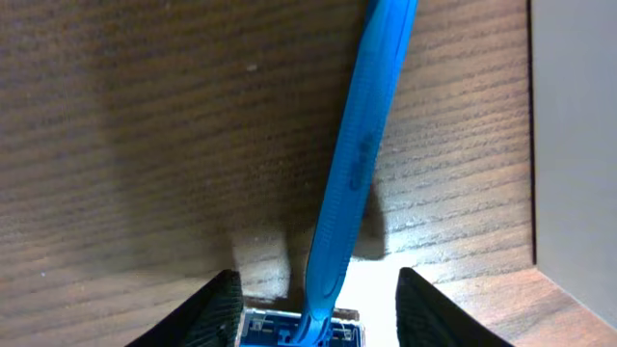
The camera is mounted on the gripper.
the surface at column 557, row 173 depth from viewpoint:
9 centimeters.
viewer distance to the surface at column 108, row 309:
10 centimeters.
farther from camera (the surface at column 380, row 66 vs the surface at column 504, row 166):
The surface at column 504, row 166.
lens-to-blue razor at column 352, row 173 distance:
8 centimeters.
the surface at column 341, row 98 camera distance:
9 centimeters.
